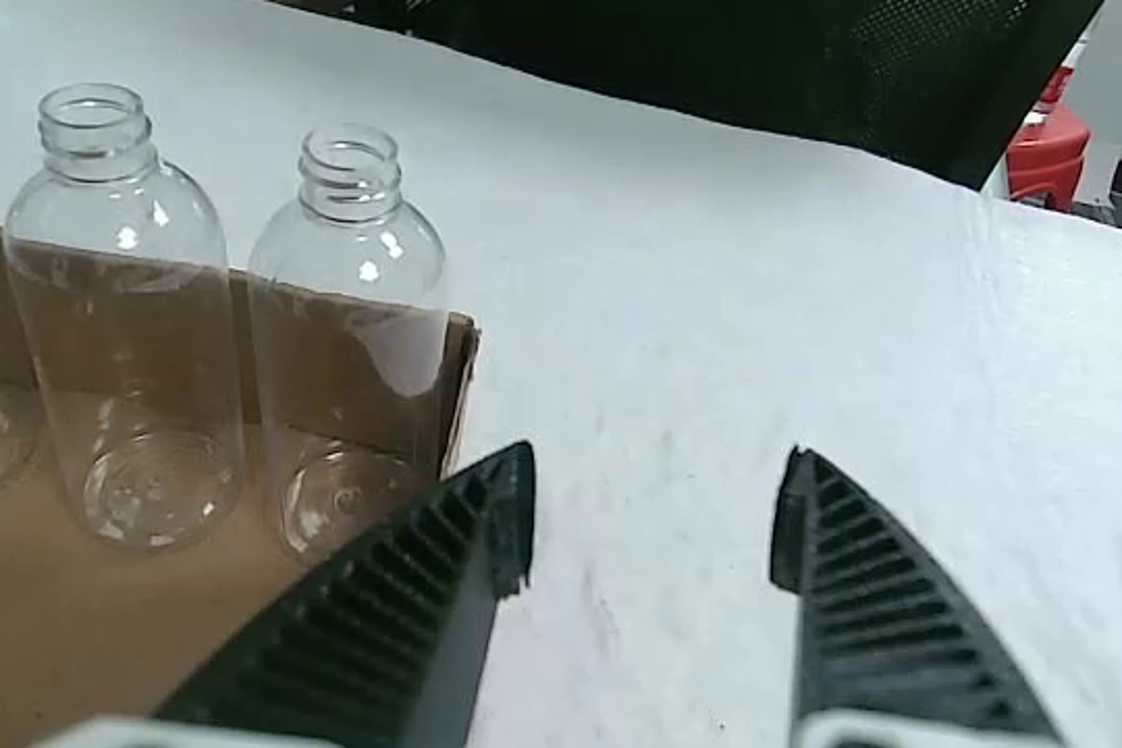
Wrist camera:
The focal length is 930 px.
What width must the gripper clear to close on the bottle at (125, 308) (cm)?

4

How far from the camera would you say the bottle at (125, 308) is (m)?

0.19

